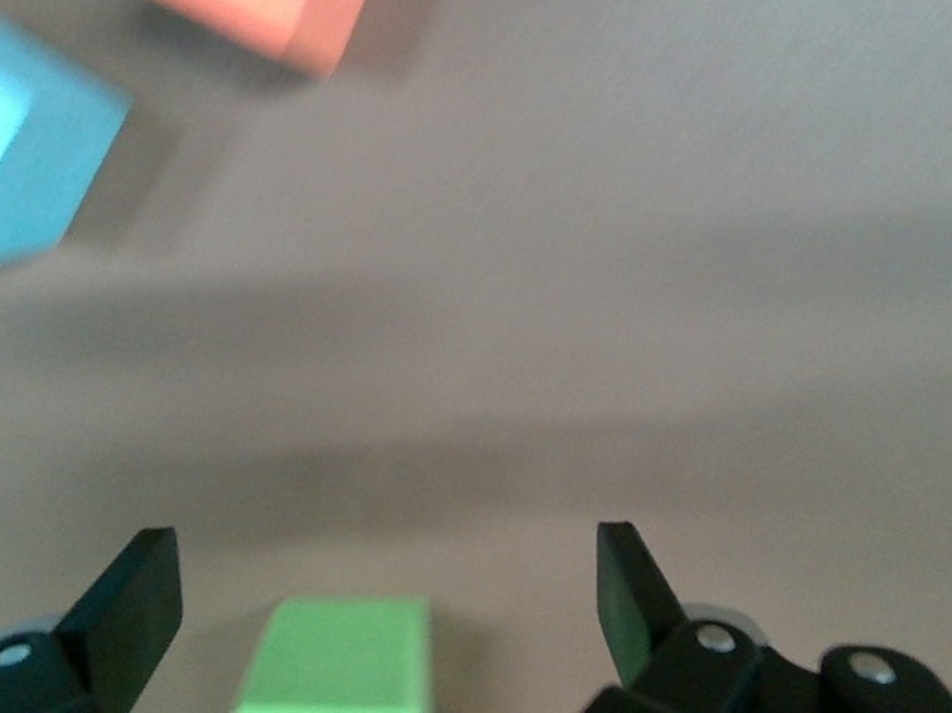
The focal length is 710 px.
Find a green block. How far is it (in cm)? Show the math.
Location: (342, 653)
Endpoints: (256, 655), (429, 655)
Apparent size = 429 - 256 = 173 px
Actual size ~ 6.2 cm
Distance from the camera = focal length * actual size / apparent size = 710 * 6.2 / 173 = 25.4 cm
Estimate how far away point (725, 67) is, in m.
0.246
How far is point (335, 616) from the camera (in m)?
0.283
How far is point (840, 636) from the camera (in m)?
0.277
